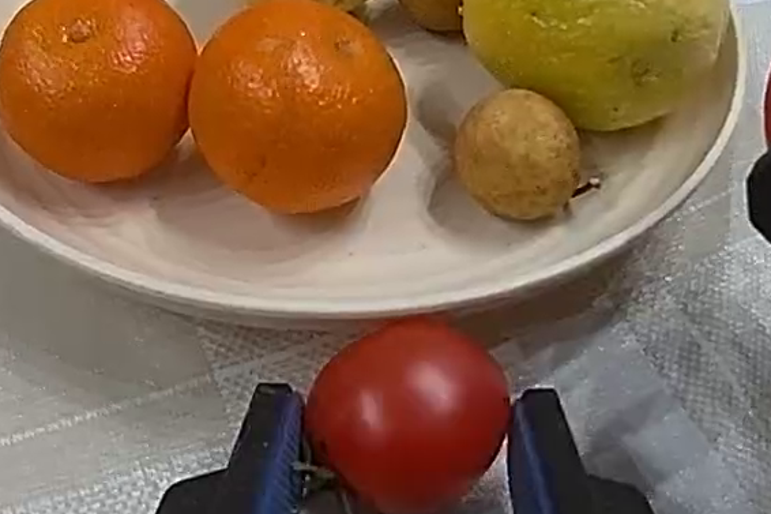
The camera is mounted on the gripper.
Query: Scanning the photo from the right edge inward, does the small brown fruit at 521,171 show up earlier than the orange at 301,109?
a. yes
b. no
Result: a.
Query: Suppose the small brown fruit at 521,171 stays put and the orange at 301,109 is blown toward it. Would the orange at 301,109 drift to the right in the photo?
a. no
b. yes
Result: b.
